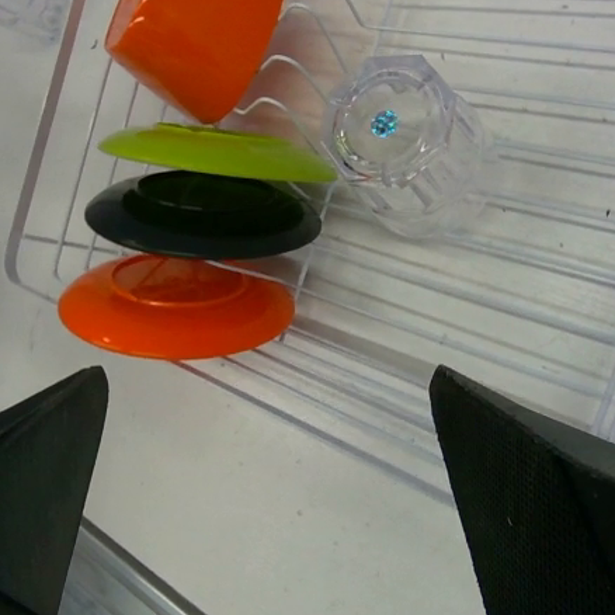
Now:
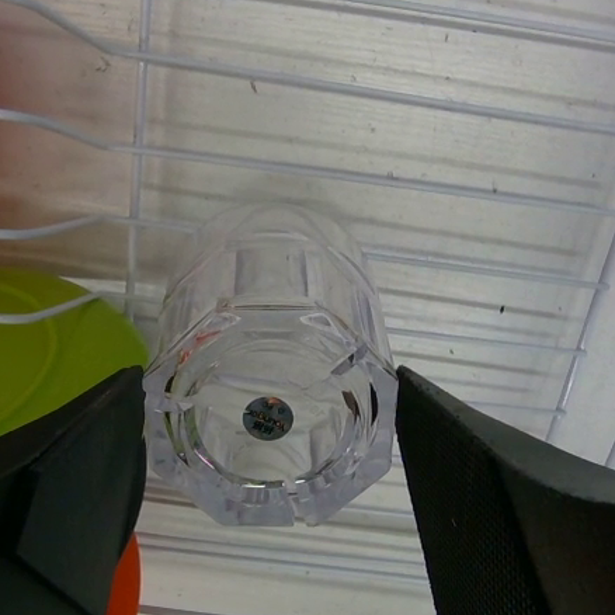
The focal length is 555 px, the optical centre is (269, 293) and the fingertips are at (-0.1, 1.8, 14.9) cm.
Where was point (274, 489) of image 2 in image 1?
[380, 166]
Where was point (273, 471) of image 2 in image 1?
[381, 157]
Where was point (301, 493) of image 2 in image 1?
[392, 168]
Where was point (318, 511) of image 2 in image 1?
[398, 176]
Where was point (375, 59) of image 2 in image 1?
[522, 39]
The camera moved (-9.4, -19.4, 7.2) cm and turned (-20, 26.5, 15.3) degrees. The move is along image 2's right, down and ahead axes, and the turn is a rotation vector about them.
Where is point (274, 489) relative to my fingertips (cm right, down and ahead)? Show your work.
Same point in image 1: (380, 166)
Lens distortion: small
With the camera's turn undone = (380, 166) rotated by (20, -26.5, -15.3) degrees = (38, -69)
Parallax in y = -69 - 489 = -558 px
Pixels from centre = -69 - 293 = -362 px
Depth = (focal length * move down - pixels from centre * move ahead) / parallax = (555 * (-19.4) - (-362) * 7.2) / (-558) = (-10767 - (-2606.4)) / (-558) = -8160.6 / (-558) = 14.6 cm
Right of the camera = (x - centre x) * depth / focal length = (274 - 269) * 14.6 / 555 = 0.1 cm
Down from the camera = (y - centre y) * depth / focal length = (489 - 293) * 14.6 / 555 = 5.2 cm
From the fingertips = (right, down, depth) - fingertips = (0.1, 5.2, 14.6) - (-0.1, 1.8, 14.9) = (0.2, 3.4, -0.3) cm
If I closed now, would that point be between the fingertips? no
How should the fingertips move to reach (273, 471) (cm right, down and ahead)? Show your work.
Same point in image 1: (381, 157)
Lens distortion: small
With the camera's turn undone = (381, 157) rotated by (20, -26.5, -15.3) degrees = (36, -82)
Parallax in y = -82 - 471 = -553 px
Pixels from centre = -82 - 293 = -375 px
Depth = (focal length * move down - pixels from centre * move ahead) / parallax = (555 * (-19.4) - (-375) * 7.2) / (-553) = (-10767 - (-2700)) / (-553) = -8067 / (-553) = 14.6 cm
Right of the camera = (x - centre x) * depth / focal length = (273 - 269) * 14.6 / 555 = 0.1 cm
Down from the camera = (y - centre y) * depth / focal length = (471 - 293) * 14.6 / 555 = 4.7 cm
From the fingertips = (right, down, depth) - fingertips = (0.1, 4.7, 14.6) - (-0.1, 1.8, 14.9) = (0.2, 2.9, -0.3) cm
If I closed now, would that point be between the fingertips? maybe
